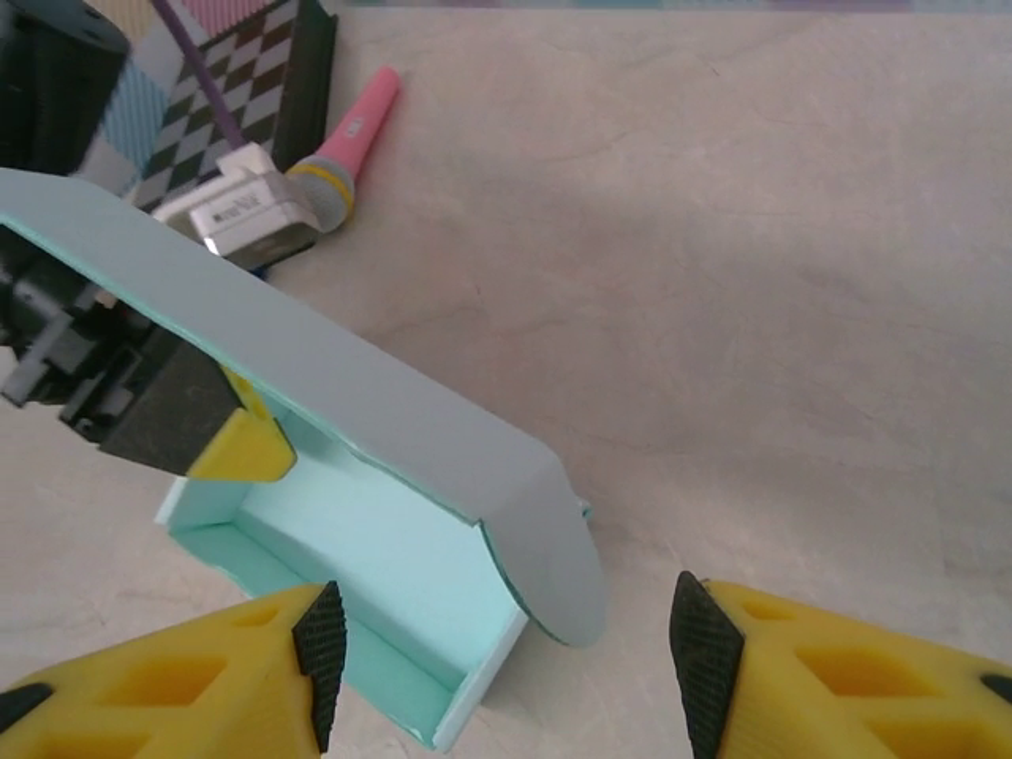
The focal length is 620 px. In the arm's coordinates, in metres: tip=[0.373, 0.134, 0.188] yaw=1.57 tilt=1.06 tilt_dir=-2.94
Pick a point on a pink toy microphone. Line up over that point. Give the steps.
Pink toy microphone: pixel (328, 173)
Going straight down, the gripper lands at: (675, 709)
Error right in the picture ≈ -0.186 m
Error up in the picture ≈ 0.348 m
Picture right, in the arm's axes = (cos(yaw), sin(yaw)) = (cos(1.57), sin(1.57)) = (0.001, 1.000)
Picture up, in the arm's axes = (-sin(yaw), cos(yaw)) = (-1.000, 0.001)
Move = error right * picture right + error up * picture up = -0.186 * (0.001, 1.000) + 0.348 * (-1.000, 0.001) = (-0.348, -0.186) m
Target = tip + move = (0.373, 0.134) + (-0.348, -0.186) = (0.025, -0.052) m
Distance to move = sqrt((-0.348)^2 + (-0.186)^2) = 0.395 m
Lined up to begin with (within 0.02 m)? 0.395 >= 0.02, so no
